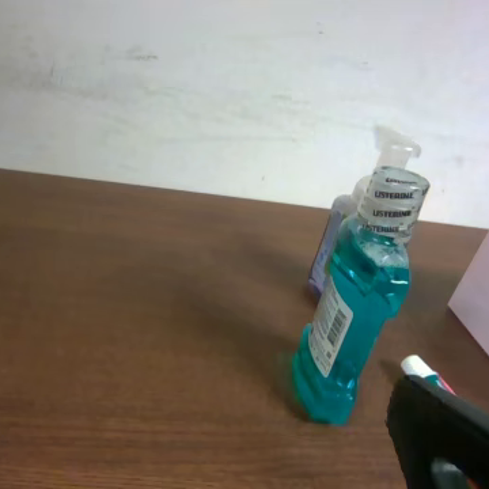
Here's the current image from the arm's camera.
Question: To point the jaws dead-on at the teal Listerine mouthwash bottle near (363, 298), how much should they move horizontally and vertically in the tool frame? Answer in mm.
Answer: right 108; down 73

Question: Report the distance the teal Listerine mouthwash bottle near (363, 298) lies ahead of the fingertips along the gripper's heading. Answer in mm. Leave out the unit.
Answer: 153

